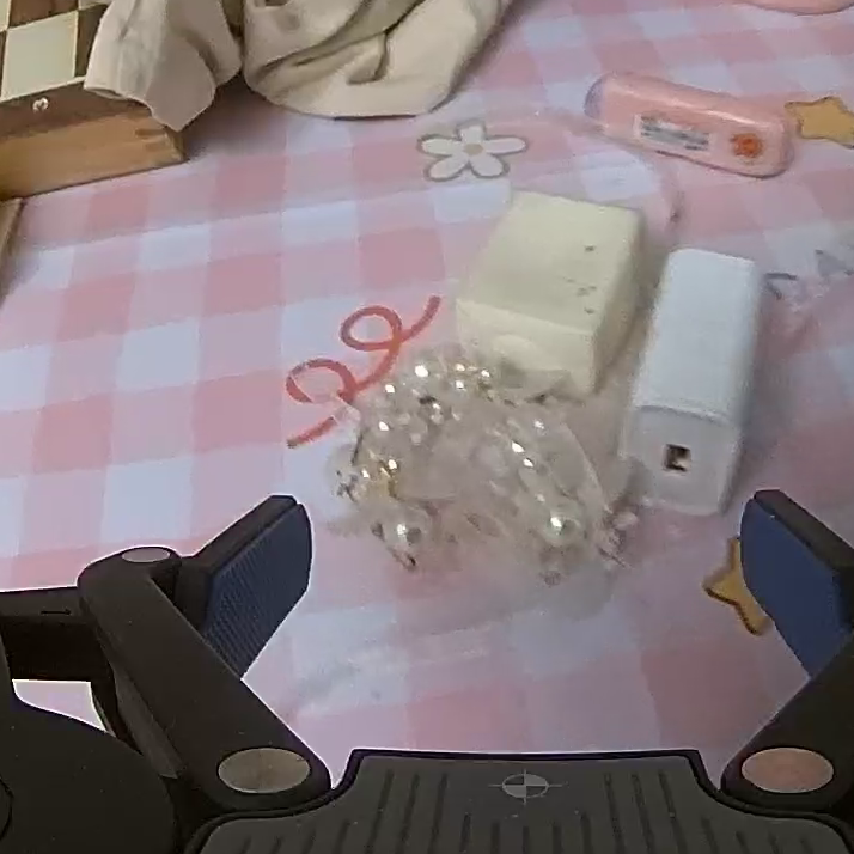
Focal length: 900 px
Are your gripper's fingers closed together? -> No, they're open.
In this image, is the white charger at (696, 383) narrower than 0.065 meters? Write 1 for yes and 0 for no. -> 1
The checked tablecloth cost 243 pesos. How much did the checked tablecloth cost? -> 243 pesos
I'm about to grab the thing at (687, 124). How wide is it? -> 0.026 meters
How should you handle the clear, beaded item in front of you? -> Grip it gently so that its beads and delicate material aren't crushed or pulled loose.
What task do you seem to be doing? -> I seem to be reaching with an open gripper to pick up a small item from the table.
